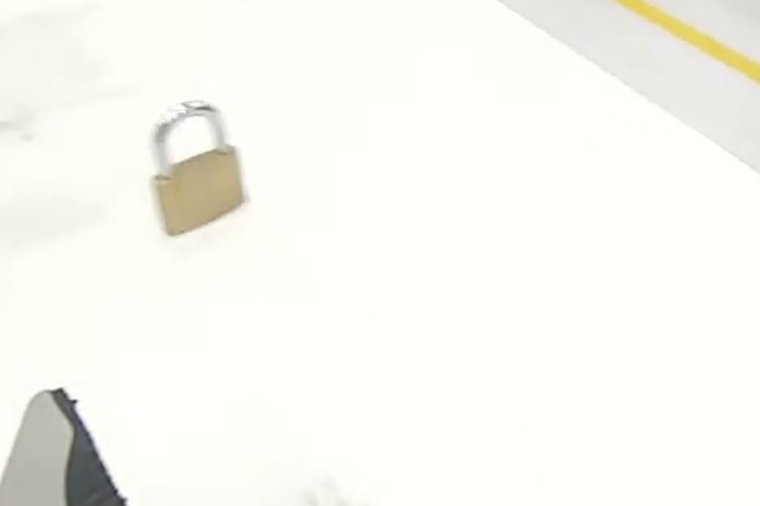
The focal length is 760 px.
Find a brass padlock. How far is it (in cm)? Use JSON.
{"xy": [203, 186], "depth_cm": 37.5}
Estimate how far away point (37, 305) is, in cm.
33.7
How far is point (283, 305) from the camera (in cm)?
34.9
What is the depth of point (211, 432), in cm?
29.8
